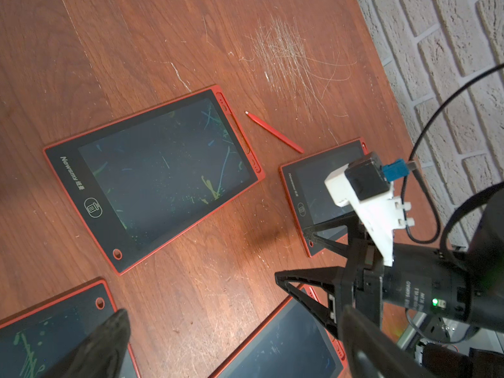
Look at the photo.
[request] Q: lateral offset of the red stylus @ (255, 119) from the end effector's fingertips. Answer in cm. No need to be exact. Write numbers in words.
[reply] right three centimetres
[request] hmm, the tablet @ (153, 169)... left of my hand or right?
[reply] left
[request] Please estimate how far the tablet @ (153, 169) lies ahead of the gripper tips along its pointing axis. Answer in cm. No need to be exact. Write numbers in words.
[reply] eighteen centimetres
